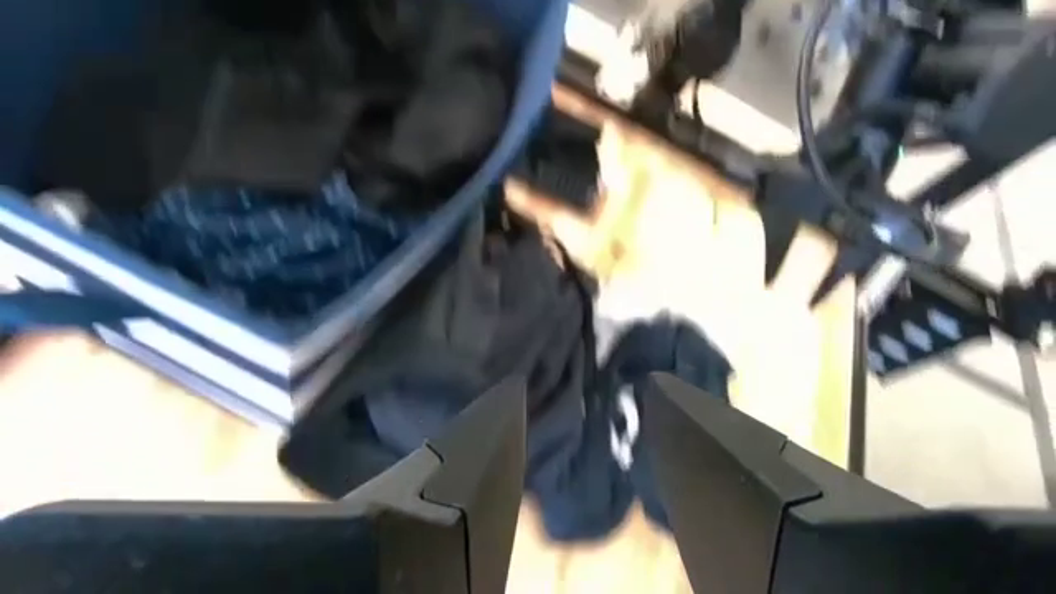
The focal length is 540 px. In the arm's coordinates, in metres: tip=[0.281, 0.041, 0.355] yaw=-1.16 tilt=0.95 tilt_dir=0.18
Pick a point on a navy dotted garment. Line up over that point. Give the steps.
Navy dotted garment: at (276, 248)
Where the gripper would land: (402, 574)
Gap right in the picture: about -0.107 m
Gap up in the picture: about 0.142 m
Picture right, in the arm's axes = (cos(yaw), sin(yaw)) = (cos(-1.16), sin(-1.16)) = (0.399, -0.917)
Picture up, in the arm's axes = (-sin(yaw), cos(yaw)) = (0.917, 0.399)
Move = gap right * picture right + gap up * picture up = -0.107 * (0.399, -0.917) + 0.142 * (0.917, 0.399) = (0.088, 0.155) m
New position = tip + move = (0.281, 0.041) + (0.088, 0.155) = (0.369, 0.196) m
Distance to move = sqrt(0.088^2 + 0.155^2) = 0.178 m
Lined up before moving (within 0.02 m)? 0.178 >= 0.02, so no
